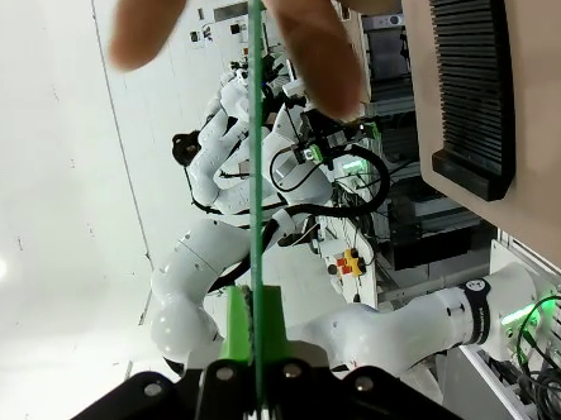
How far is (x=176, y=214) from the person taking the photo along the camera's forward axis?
508.3cm

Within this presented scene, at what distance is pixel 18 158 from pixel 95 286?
1.821 m

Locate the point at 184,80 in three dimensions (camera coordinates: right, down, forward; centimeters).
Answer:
(-98.3, -134.1, 450.3)

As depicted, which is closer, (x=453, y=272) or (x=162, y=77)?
(x=453, y=272)

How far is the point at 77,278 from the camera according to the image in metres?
5.163

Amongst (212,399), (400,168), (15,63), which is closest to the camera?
(212,399)

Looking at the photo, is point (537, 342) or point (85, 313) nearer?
point (537, 342)

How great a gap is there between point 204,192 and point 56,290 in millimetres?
4213

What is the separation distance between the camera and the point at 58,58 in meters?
4.181

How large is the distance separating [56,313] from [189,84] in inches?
119.90

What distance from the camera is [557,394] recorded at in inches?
26.98

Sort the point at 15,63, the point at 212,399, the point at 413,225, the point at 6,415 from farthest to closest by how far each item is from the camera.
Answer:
the point at 15,63 → the point at 6,415 → the point at 413,225 → the point at 212,399

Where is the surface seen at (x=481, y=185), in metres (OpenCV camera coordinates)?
(0.284, -0.032, 0.599)

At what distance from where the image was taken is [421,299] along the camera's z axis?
80.5 centimetres

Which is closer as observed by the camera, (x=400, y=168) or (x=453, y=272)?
(x=400, y=168)

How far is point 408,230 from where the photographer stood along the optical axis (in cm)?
205.7

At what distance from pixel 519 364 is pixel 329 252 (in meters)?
1.798

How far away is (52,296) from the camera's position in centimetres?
515.7

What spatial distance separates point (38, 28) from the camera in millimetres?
4015

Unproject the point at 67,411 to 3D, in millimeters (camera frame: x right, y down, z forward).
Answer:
(-1772, 1753, 3332)

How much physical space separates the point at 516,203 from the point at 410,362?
33.8 cm

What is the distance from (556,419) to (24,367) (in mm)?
4586

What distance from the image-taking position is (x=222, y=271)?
85.0cm
